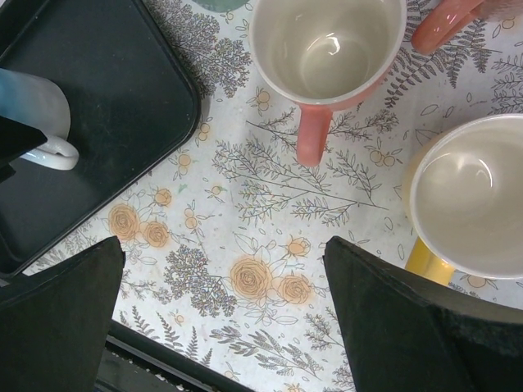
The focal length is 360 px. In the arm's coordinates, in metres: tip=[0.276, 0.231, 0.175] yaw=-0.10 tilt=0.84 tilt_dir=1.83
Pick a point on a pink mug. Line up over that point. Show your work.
Pink mug: pixel (325, 49)
Going straight down, the gripper lands at: (297, 202)
Error right in the picture ≈ 0.021 m
Error up in the picture ≈ 0.126 m
Picture right, in the arm's axes = (cos(yaw), sin(yaw)) = (cos(-0.10), sin(-0.10)) = (0.995, -0.100)
Picture up, in the arm's axes = (-sin(yaw), cos(yaw)) = (0.100, 0.995)
Move = error right × picture right + error up × picture up = 0.021 × (0.995, -0.100) + 0.126 × (0.100, 0.995) = (0.033, 0.123) m
New position = tip + move = (0.276, 0.231) + (0.033, 0.123) = (0.309, 0.354) m
Length of the move = √(0.033² + 0.123²) = 0.127 m
Already lined up (within 0.02 m)? 0.127 ≥ 0.02, so no
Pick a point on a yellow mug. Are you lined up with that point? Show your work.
Yellow mug: pixel (488, 197)
Going straight down, the gripper lands at: (297, 202)
Error right in the picture ≈ 0.139 m
Error up in the picture ≈ 0.009 m
Picture right, in the arm's axes = (cos(yaw), sin(yaw)) = (cos(-0.10), sin(-0.10)) = (0.995, -0.100)
Picture up, in the arm's axes = (-sin(yaw), cos(yaw)) = (0.100, 0.995)
Move = error right × picture right + error up × picture up = 0.139 × (0.995, -0.100) + 0.009 × (0.100, 0.995) = (0.139, -0.005) m
New position = tip + move = (0.276, 0.231) + (0.139, -0.005) = (0.415, 0.226) m
Length of the move = √(0.139² + (-0.005)²) = 0.139 m
Lined up (within 0.02 m)? 0.139 ≥ 0.02, so no
